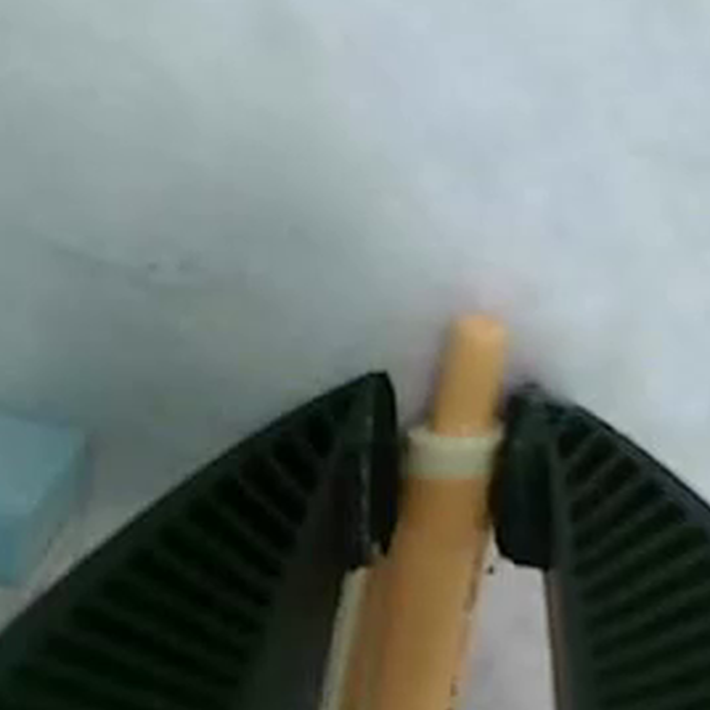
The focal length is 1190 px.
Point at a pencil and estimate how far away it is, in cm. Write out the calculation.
Position in the image: (419, 653)
Endpoints: (384, 582), (475, 599)
Apparent span = sqrt((475 - 384)^2 + (599 - 582)^2) = 93 px
Physical span: about 1.0 cm
Depth = focal length * physical span / apparent span = 1190 * 1.0 / 93 = 12.8 cm
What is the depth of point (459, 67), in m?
0.126
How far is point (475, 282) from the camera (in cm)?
13.5
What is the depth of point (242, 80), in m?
0.127
